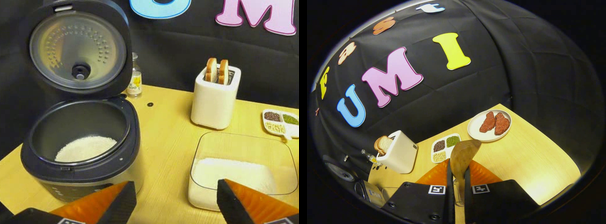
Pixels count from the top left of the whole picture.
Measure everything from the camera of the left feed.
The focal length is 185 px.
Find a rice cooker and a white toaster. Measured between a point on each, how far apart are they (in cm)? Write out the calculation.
Rice cooker: at (78, 153), depth ~ 34.6 cm
White toaster: at (215, 98), depth ~ 51.2 cm
Difference in the image plane ~ 35.0 cm
Depth difference = 51.2 - 34.6 = 16.6 cm
Total distance = sqrt(difference in the image plane**2 + depth difference**2) = sqrt(35.0**2 + 16.6**2) = 38.7 cm
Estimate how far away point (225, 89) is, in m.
0.492
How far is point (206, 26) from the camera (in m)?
0.722
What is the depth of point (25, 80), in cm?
72.2
